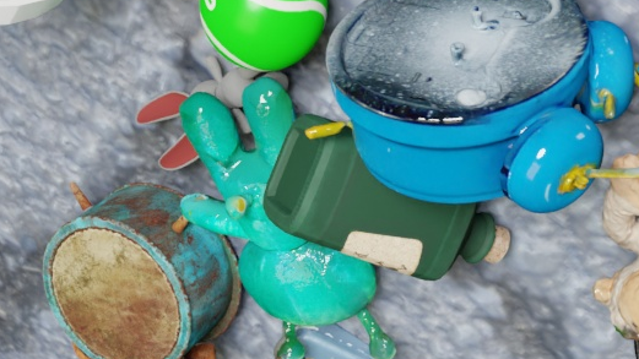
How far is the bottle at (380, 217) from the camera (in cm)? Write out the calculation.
Edges: (277, 157), (500, 256)
Actual span ~ 12.9 cm
Span in pixels = sqrt((500 - 277)**2 + (256 - 157)**2) = 244 px
Focal length ~ 1130 px
Depth = focal length * actual span / span in pixels = 1130 * 12.9 / 244 = 59.7 cm
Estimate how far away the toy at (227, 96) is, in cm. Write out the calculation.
Edges: (160, 167), (283, 73)
Actual span ~ 9.0 cm
Span in pixels = sqrt((283 - 160)**2 + (167 - 73)**2) = 155 px
Depth = focal length * actual span / span in pixels = 1130 * 9.0 / 155 = 65.6 cm
